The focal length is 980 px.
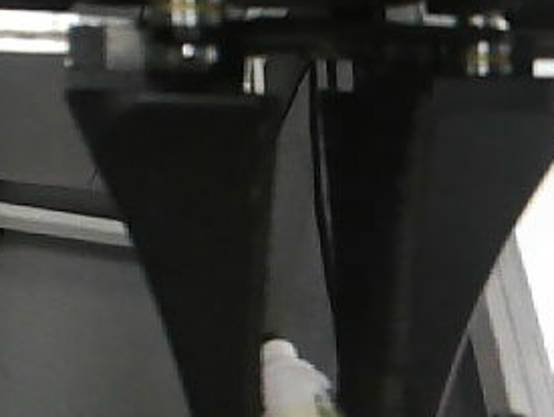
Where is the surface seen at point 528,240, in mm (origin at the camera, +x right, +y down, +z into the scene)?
(106, 13, 407)

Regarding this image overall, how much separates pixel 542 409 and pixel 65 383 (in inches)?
39.04

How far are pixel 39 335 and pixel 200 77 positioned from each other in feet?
4.07

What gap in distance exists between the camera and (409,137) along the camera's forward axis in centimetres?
12.4

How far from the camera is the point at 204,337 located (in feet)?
0.40

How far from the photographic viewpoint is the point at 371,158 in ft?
0.44

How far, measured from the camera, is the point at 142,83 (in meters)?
0.12

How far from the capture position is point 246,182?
0.383 feet

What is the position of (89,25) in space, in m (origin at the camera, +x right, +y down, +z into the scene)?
(-0.022, -0.021, 0.118)

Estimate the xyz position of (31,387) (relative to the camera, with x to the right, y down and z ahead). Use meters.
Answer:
(-0.306, 0.225, 1.262)

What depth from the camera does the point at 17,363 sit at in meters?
1.28

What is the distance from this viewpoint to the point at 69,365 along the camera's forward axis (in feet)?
4.22

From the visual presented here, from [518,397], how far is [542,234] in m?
0.07

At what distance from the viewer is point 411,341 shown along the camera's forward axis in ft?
0.43

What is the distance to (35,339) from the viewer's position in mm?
1300

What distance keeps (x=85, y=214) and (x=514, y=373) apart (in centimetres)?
103.3

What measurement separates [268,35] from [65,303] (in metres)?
1.26

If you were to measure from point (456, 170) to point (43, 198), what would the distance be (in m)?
1.26
